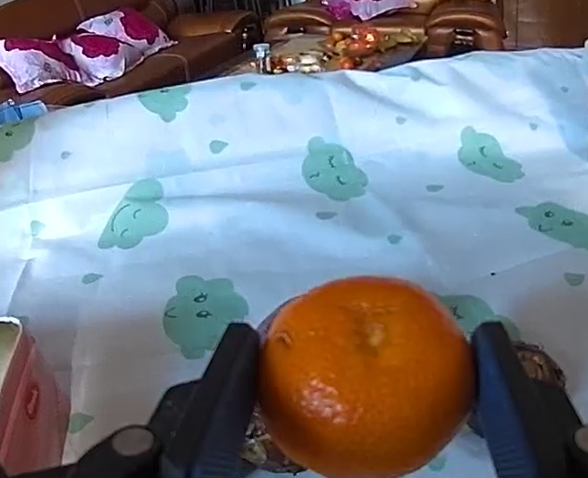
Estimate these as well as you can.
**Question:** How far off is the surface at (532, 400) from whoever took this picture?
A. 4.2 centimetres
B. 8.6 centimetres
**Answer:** B

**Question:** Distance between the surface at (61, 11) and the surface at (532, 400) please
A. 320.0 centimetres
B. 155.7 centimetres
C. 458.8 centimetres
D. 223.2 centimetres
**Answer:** A

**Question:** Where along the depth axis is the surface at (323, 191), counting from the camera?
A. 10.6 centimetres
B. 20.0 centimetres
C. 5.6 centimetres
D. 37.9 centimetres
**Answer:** D

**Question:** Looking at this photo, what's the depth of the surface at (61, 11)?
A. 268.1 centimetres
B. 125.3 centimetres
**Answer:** A

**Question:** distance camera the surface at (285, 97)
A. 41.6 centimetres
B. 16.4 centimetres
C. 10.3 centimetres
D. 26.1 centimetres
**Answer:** A

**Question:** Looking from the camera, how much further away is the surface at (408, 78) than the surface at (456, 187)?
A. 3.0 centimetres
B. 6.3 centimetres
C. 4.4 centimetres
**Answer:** B

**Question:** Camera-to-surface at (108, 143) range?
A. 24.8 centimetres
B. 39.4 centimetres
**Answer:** B

